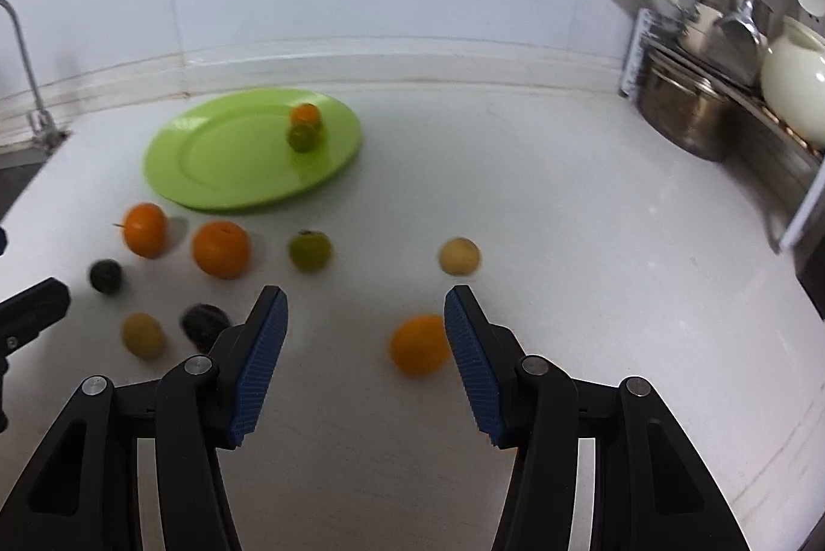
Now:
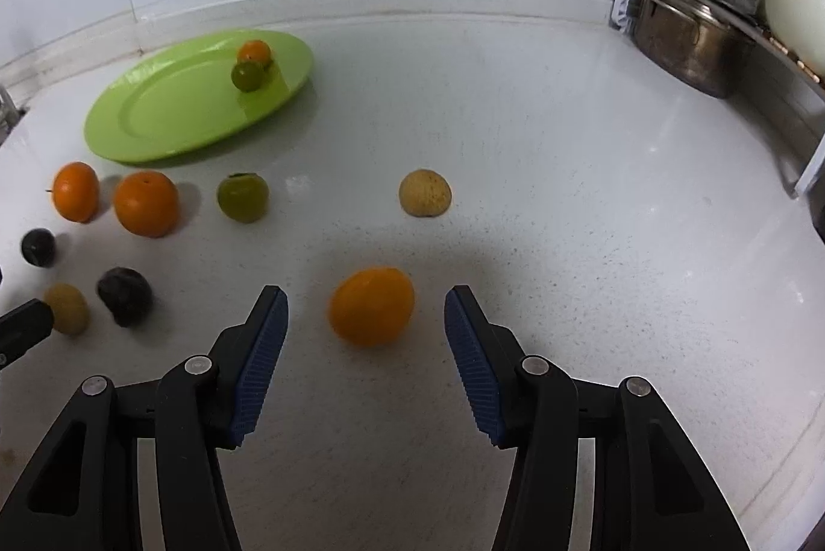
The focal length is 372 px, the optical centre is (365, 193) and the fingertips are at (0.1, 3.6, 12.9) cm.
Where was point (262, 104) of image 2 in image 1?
[316, 169]
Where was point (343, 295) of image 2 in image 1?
[390, 337]
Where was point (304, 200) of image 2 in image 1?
[359, 257]
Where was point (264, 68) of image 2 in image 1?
[315, 131]
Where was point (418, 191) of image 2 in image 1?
[455, 256]
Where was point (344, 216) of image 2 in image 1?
[393, 273]
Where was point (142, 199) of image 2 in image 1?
[222, 246]
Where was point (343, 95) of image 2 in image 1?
[386, 163]
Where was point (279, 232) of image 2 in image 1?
[339, 283]
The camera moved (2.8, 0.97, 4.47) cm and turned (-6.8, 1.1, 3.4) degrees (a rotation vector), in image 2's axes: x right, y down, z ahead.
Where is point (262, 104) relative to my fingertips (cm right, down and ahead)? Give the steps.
Match in image 1: (316, 169)
Lens distortion: too large to triangulate
Depth by eye ≈ 26.1 cm
Right of the camera ≈ -7.6 cm
Down from the camera ≈ -6.5 cm
Offset = (right, down, depth) - fingertips = (-7.6, -6.5, 26.1) - (0.1, 3.6, 12.9) = (-7.7, -10.1, 13.2) cm
If I closed now, would that point be between the fingertips? no
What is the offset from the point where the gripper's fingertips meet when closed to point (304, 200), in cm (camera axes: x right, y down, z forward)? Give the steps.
Match in image 1: (359, 257)
Lens distortion: small
With the camera's turn undone = (359, 257) rotated by (6.8, -1.1, -3.4) degrees = (354, 213)
Disparity in x = 354 - 304 = 50 px
Pixels from centre = 354 - 365 = -11 px
Depth = (focal length · move right - pixels from centre · move ahead) / disparity = (372 · 2.8 - (-11) · 4.47) / 50 = (1041.6 - (-49.17)) / 50 = 1090.77 / 50 = 21.8 cm
Right of the camera = (x - centre x) · depth / focal length = (304 - 365) · 21.8 / 372 = -3.6 cm
Down from the camera = (y - centre y) · depth / focal length = (200 - 193) · 21.8 / 372 = 0.4 cm
Offset = (right, down, depth) - fingertips = (-3.6, 0.4, 21.8) - (0.1, 3.6, 12.9) = (-3.7, -3.2, 8.9) cm
If I closed now, would that point be between the fingertips? no
